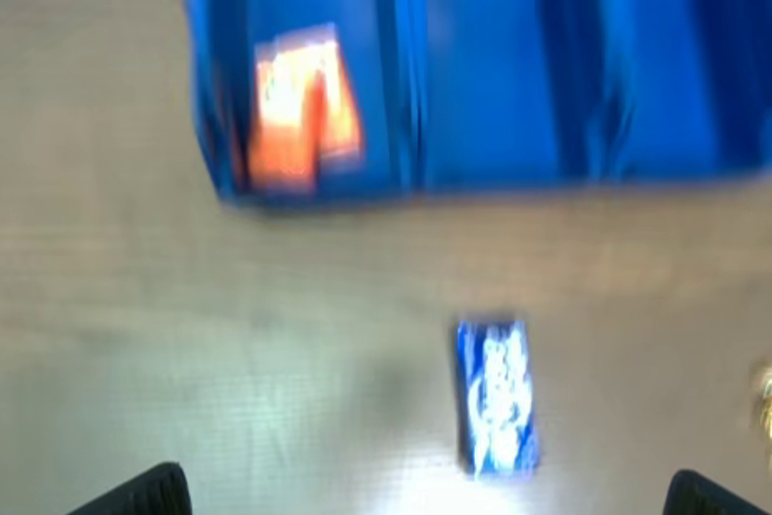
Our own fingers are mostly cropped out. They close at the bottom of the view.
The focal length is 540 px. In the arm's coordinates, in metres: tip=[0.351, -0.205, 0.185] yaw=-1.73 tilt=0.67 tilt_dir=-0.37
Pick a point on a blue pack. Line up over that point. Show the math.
Blue pack: pixel (500, 435)
Spot straight below the gripper: (378, 437)
Gap right in the picture ≈ 0.059 m
Gap up in the picture ≈ 0.003 m
Picture right, in the arm's axes = (cos(yaw), sin(yaw)) = (cos(-1.73), sin(-1.73)) = (-0.159, -0.987)
Picture up, in the arm's axes = (-sin(yaw), cos(yaw)) = (0.987, -0.159)
Move = gap right * picture right + gap up * picture up = 0.059 * (-0.159, -0.987) + 0.003 * (0.987, -0.159) = (-0.006, -0.059) m
Goal = tip + move = (0.351, -0.205) + (-0.006, -0.059) = (0.345, -0.264) m
Length of the move = sqrt((-0.006)^2 + (-0.059)^2) = 0.059 m
Lined up before the move (within 0.02 m)? 0.059 >= 0.02, so no
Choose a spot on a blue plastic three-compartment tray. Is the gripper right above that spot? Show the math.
Blue plastic three-compartment tray: pixel (522, 92)
Spot straight below the gripper: (378, 437)
Gap right in the picture ≈ 0.075 m
Gap up in the picture ≈ 0.196 m
Picture right, in the arm's axes = (cos(yaw), sin(yaw)) = (cos(-1.73), sin(-1.73)) = (-0.159, -0.987)
Picture up, in the arm's axes = (-sin(yaw), cos(yaw)) = (0.987, -0.159)
Move = gap right * picture right + gap up * picture up = 0.075 * (-0.159, -0.987) + 0.196 * (0.987, -0.159) = (0.182, -0.105) m
Goal = tip + move = (0.351, -0.205) + (0.182, -0.105) = (0.533, -0.310) m
Length of the move = sqrt(0.182^2 + (-0.105)^2) = 0.210 m
Lined up (within 0.02 m)? 0.210 >= 0.02, so no
